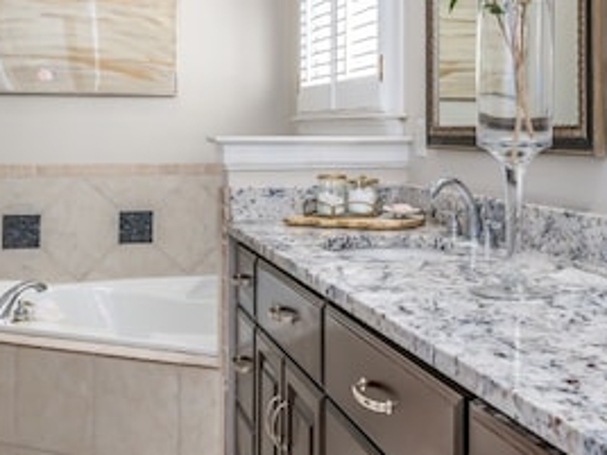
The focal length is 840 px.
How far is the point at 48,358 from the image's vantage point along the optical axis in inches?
120

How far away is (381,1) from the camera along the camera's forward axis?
9.23 ft

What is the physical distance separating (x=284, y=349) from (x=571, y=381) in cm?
106

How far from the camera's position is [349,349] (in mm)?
1378

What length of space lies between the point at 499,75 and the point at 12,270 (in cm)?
293

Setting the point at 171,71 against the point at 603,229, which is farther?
the point at 171,71

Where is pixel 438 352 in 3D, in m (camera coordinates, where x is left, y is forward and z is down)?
(-0.16, 1.01, 0.15)

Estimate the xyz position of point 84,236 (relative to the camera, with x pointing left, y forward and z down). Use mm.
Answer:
(938, 3965, 26)

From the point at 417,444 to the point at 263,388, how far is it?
1.05m

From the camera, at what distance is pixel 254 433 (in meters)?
2.27

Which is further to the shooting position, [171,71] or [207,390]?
[171,71]

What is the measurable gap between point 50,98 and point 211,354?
1722mm

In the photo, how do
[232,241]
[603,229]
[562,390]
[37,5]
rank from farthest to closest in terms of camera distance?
[37,5] → [232,241] → [603,229] → [562,390]

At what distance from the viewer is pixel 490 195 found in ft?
7.01

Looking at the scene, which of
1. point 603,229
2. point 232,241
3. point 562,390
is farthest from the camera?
point 232,241

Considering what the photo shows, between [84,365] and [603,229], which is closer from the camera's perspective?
[603,229]

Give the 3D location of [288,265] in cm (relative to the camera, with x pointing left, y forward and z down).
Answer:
(2, 177, 8)

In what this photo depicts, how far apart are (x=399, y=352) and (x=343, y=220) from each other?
3.85 feet

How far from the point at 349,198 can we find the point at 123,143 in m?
1.83

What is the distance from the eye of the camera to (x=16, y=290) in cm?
367

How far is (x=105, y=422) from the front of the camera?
2.93 meters

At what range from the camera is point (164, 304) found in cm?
386

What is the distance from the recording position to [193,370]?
2.74m
